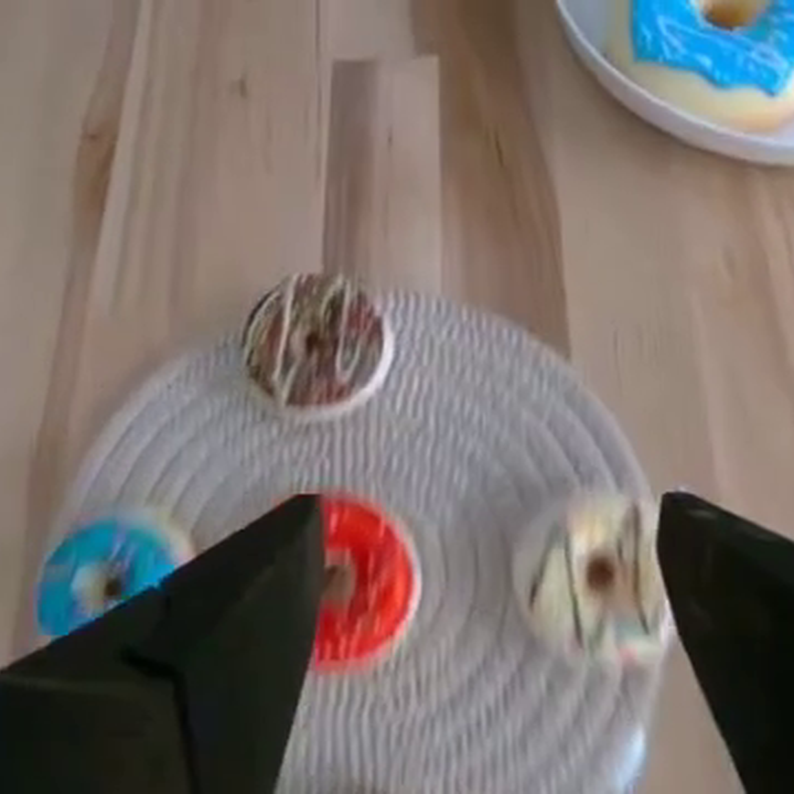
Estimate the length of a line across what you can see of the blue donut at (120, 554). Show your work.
Real span ≈ 4.2 cm
Edge pixels: (37, 601), (170, 527)
Span in pixels = √((170 − 37)² + (601 − 527)²) = 152 px
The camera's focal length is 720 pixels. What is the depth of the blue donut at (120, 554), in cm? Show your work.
Depth = focal length × real span / span in pixels = 720 × 4.2 / 152 = 19.9 cm
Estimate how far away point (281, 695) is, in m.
0.084
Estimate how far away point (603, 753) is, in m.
0.196
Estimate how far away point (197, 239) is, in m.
0.272
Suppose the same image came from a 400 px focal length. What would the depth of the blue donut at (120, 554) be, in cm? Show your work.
Depth = focal length × real span / span in pixels = 400 × 4.2 / 152 = 11.1 cm
